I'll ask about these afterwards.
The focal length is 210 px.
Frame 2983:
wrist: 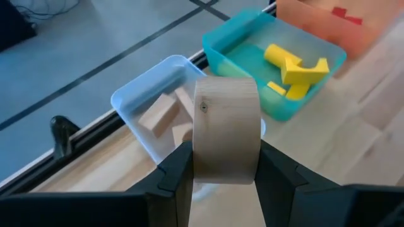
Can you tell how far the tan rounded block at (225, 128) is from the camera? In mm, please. The estimated depth of the tan rounded block at (225, 128) from the camera is 91 mm.
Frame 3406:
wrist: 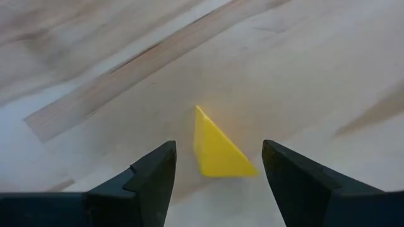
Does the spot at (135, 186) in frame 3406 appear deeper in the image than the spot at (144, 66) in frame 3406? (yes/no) no
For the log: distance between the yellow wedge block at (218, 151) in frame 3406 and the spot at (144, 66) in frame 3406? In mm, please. The yellow wedge block at (218, 151) in frame 3406 and the spot at (144, 66) in frame 3406 sit about 59 mm from each other.
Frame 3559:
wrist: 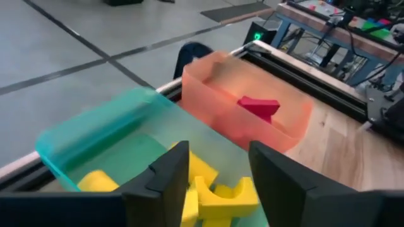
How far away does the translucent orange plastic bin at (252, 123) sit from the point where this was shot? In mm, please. The depth of the translucent orange plastic bin at (252, 123) is 263 mm.
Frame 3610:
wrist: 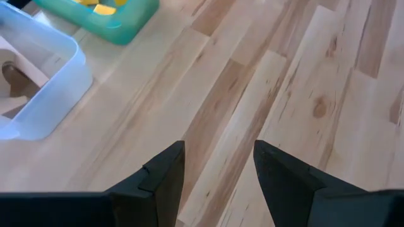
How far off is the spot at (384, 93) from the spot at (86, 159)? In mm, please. The distance separating the spot at (86, 159) and the spot at (384, 93) is roughly 434 mm.
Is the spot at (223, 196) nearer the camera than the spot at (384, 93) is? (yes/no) yes
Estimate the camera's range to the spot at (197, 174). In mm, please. In camera coordinates, the spot at (197, 174) has a depth of 249 mm.
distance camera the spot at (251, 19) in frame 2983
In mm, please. In camera coordinates, the spot at (251, 19) in frame 2983 has a depth of 369 mm.
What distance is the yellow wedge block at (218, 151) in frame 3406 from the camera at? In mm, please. The yellow wedge block at (218, 151) in frame 3406 has a depth from the camera of 98 mm.
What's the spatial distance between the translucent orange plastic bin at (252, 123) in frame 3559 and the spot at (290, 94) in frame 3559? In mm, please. The distance from the translucent orange plastic bin at (252, 123) in frame 3559 to the spot at (290, 94) in frame 3559 is 128 mm.
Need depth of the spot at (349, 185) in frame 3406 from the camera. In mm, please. The distance from the camera to the spot at (349, 185) in frame 3406 comes out to 60 mm.
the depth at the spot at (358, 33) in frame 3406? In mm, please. The range from the camera to the spot at (358, 33) in frame 3406 is 122 mm.
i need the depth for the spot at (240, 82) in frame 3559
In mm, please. From where the picture was taken, the spot at (240, 82) in frame 3559 is about 384 mm away.
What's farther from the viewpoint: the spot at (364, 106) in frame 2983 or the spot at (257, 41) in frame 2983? Looking at the spot at (364, 106) in frame 2983 and the spot at (257, 41) in frame 2983, the one further back is the spot at (257, 41) in frame 2983.
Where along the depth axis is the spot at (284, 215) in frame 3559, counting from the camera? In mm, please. In camera coordinates, the spot at (284, 215) in frame 3559 has a depth of 71 mm.
